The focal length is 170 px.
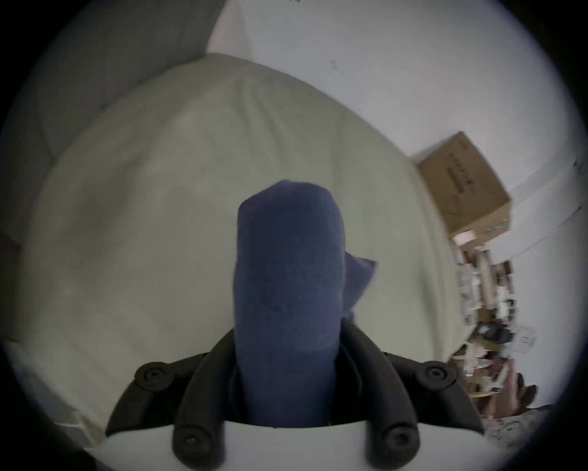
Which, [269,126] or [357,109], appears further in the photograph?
[357,109]

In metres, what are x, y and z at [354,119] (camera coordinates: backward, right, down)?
(-0.663, 0.279, -0.542)

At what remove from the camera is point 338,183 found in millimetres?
341

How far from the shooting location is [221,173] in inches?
8.66

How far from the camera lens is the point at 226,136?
250mm

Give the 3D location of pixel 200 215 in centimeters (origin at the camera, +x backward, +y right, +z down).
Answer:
(-18.5, -11.0, -2.4)

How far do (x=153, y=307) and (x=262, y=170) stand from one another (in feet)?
0.773

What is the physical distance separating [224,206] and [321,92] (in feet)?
2.704

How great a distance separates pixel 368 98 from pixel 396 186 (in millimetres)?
590

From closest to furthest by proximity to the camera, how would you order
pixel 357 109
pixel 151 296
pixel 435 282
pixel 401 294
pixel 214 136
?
pixel 151 296 < pixel 214 136 < pixel 401 294 < pixel 435 282 < pixel 357 109

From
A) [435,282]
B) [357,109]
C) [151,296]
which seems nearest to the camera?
[151,296]

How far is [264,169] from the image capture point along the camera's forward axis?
10.24 inches

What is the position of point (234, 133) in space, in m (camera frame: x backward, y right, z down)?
(-0.262, -0.105, -0.181)

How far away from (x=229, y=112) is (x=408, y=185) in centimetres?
71.2

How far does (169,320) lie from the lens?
0.129 m

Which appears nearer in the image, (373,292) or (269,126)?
(373,292)

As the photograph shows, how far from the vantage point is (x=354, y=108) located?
29.66 inches

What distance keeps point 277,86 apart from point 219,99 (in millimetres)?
284

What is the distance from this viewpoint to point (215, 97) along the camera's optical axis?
0.283 metres

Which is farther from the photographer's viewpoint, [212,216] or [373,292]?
[373,292]

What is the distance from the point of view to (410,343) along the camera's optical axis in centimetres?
26.7

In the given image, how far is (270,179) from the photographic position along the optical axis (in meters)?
0.258
